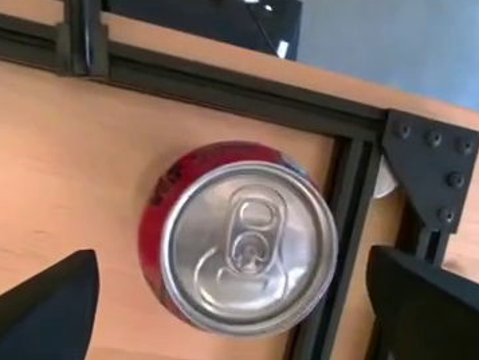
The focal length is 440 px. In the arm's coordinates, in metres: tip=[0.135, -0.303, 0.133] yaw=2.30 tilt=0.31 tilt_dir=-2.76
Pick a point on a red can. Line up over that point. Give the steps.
Red can: pixel (246, 241)
Where the gripper would land: (219, 261)
Offset right in the picture ~ 0.007 m
Offset up in the picture ~ 0.007 m
Picture right, in the arm's axes = (cos(yaw), sin(yaw)) = (cos(2.30), sin(2.30)) = (-0.666, 0.746)
Picture up, in the arm's axes = (-sin(yaw), cos(yaw)) = (-0.746, -0.666)
Move = offset right * picture right + offset up * picture up = 0.007 * (-0.666, 0.746) + 0.007 * (-0.746, -0.666) = (-0.010, 0.001) m
Goal = tip + move = (0.135, -0.303) + (-0.010, 0.001) = (0.125, -0.302) m
Length of the move = sqrt((-0.010)**2 + 0.001**2) = 0.010 m
Lined up already (within 0.02 m)? 0.010 < 0.02, so yes
